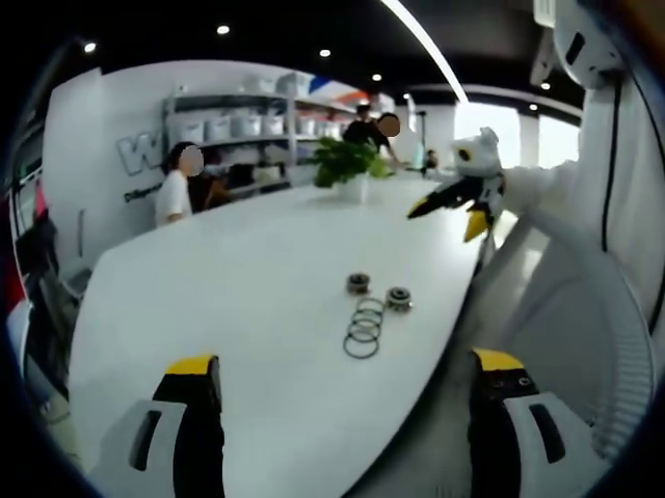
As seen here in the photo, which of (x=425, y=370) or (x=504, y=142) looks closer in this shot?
(x=425, y=370)

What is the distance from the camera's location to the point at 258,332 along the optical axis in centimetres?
27.6

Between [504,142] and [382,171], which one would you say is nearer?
[382,171]

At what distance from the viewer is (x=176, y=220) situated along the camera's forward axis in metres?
1.003

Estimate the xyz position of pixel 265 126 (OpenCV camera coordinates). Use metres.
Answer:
(-0.823, -1.422, 2.064)

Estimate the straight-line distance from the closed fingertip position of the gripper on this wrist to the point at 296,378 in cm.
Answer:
13.5

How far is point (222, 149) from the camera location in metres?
2.218

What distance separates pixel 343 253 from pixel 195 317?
0.333 meters

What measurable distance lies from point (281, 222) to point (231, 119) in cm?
188.1

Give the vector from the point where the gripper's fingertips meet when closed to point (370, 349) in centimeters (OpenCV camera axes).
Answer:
(3.4, 5.8, 13.5)

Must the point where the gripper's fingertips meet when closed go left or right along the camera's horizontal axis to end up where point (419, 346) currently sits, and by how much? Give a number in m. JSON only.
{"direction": "right", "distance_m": 0.097}

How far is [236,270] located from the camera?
43.4 cm

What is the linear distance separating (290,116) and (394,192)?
1.834 meters

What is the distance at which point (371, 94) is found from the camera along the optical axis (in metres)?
3.717

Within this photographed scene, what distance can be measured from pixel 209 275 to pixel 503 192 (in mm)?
583

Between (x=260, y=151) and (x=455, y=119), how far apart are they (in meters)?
4.288

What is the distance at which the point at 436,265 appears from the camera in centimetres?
43.5

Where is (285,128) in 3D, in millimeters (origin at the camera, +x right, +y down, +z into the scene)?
(-677, -1570, 2381)

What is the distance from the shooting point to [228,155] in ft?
7.556

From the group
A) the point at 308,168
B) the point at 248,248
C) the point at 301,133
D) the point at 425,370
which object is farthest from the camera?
the point at 301,133

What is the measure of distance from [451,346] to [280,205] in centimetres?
90.3

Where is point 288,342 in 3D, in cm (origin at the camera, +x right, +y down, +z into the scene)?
(-6.5, 11.4, 26.2)

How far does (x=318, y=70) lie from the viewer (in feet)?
8.892

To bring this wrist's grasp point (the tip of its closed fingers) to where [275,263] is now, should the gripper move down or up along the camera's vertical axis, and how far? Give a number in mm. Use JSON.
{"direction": "up", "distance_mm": 39}

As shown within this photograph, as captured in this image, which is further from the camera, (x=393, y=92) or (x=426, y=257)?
(x=393, y=92)

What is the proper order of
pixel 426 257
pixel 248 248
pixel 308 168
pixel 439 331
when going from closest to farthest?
pixel 439 331 → pixel 426 257 → pixel 248 248 → pixel 308 168

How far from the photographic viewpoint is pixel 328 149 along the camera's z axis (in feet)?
2.999
